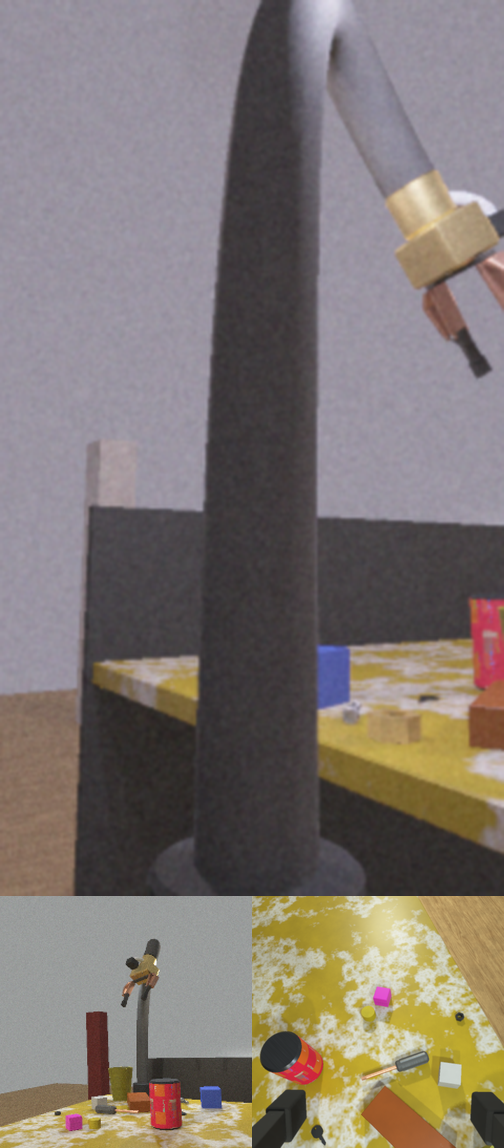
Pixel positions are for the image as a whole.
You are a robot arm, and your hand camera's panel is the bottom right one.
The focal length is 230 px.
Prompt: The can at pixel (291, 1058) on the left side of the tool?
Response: yes

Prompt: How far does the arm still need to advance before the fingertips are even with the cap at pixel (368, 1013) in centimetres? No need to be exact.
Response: 39 cm

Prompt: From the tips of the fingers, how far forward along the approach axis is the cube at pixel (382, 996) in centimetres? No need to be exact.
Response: 39 cm

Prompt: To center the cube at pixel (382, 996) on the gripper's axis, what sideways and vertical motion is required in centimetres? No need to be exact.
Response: left 1 cm, then up 5 cm

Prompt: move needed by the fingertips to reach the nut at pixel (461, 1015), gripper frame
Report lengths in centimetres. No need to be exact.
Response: right 16 cm, then up 1 cm, then forward 38 cm

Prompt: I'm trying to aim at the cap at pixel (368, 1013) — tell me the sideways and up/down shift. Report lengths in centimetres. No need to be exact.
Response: left 4 cm, then up 1 cm

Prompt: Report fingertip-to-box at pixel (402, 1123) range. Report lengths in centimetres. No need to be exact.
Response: 30 cm

